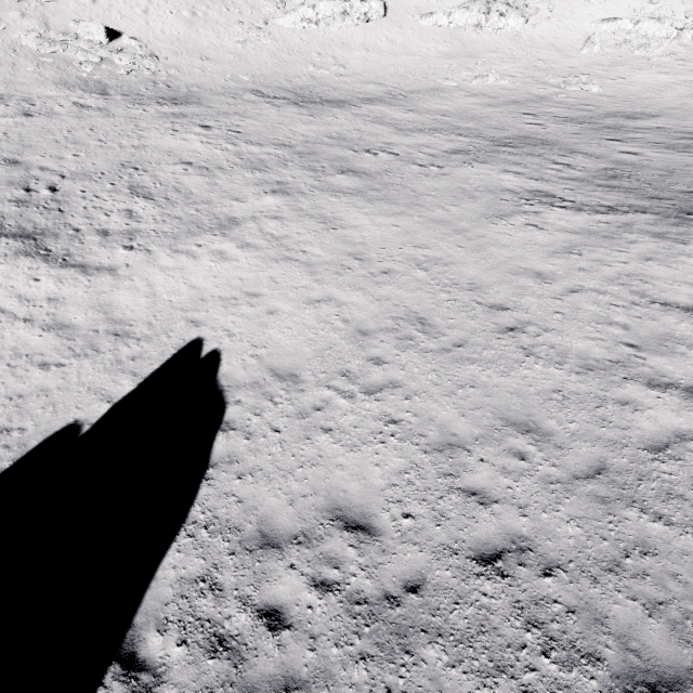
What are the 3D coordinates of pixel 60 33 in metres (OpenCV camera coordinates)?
(-24.60, -26.93, 29.77)

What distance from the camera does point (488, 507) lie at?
653 centimetres

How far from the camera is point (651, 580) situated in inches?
212

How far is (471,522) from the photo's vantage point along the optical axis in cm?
637

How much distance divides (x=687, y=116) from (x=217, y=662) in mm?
40900

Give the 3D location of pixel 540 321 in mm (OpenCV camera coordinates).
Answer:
(5500, -720, 9805)

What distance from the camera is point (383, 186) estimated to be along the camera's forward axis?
16.6m

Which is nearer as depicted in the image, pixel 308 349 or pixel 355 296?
pixel 308 349

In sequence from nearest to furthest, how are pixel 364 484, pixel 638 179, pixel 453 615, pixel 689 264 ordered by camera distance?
pixel 453 615
pixel 364 484
pixel 689 264
pixel 638 179

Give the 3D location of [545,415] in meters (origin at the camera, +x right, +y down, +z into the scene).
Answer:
(4.45, 1.54, 7.76)

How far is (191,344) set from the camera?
1038 centimetres

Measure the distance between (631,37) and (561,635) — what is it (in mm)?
53468

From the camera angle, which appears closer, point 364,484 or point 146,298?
point 364,484

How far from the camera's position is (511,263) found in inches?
468

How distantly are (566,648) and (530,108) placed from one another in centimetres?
3462

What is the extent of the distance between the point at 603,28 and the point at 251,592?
56.1 metres

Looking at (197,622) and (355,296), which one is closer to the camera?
(197,622)

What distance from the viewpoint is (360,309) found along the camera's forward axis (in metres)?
11.0

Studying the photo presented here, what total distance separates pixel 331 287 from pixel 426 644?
9.45 m

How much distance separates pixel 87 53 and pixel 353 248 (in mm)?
34072

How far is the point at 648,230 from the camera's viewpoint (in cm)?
1249

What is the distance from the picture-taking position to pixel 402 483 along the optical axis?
23.0 feet

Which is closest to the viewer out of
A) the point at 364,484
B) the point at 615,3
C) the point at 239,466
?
the point at 364,484
